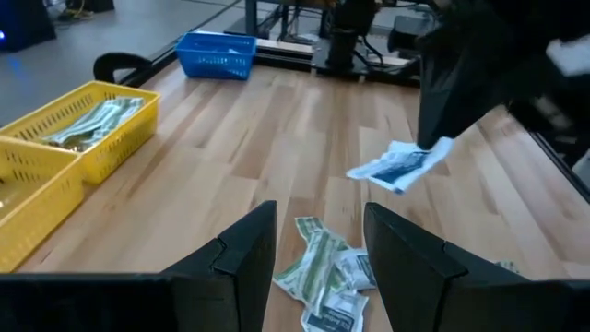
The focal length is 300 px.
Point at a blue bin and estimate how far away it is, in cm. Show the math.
Location: (216, 55)
Edges: (177, 54), (251, 58)
Size in pixels = sqrt((251 - 177)^2 + (58 - 54)^2) = 74 px
Actual size ≈ 14.1 cm
Distance from the camera = focal length * actual size / size in pixels = 300 * 14.1 / 74 = 57.2 cm
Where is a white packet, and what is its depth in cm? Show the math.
Location: (351, 259)
Edges: (348, 250), (360, 290)
Size in pixels = sqrt((360 - 348)^2 + (290 - 250)^2) = 42 px
Actual size ≈ 4.1 cm
Distance from the camera = focal length * actual size / size in pixels = 300 * 4.1 / 42 = 29.3 cm
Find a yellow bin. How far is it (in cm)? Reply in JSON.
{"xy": [56, 115], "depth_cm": 38.3}
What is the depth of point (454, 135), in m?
0.181
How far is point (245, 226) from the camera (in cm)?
8.3
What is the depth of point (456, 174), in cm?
43.7
